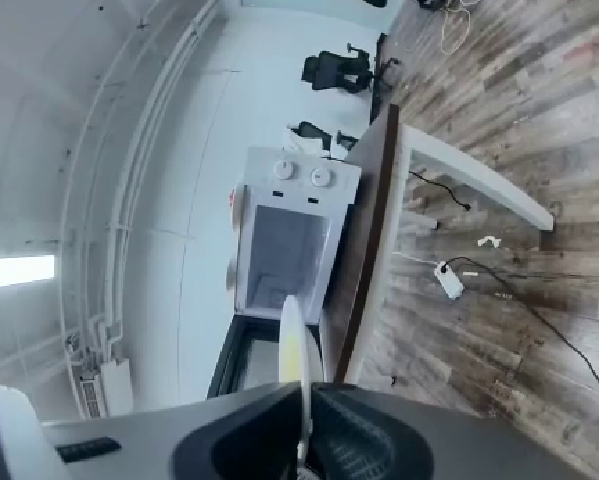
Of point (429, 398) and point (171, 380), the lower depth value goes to point (429, 398).
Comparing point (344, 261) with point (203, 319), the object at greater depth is point (203, 319).
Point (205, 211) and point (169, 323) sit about 5.0 feet from each other.
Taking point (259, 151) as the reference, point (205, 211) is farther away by 6.9 feet.
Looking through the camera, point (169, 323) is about 7.7 feet away.
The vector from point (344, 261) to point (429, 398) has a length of 3.4 feet.
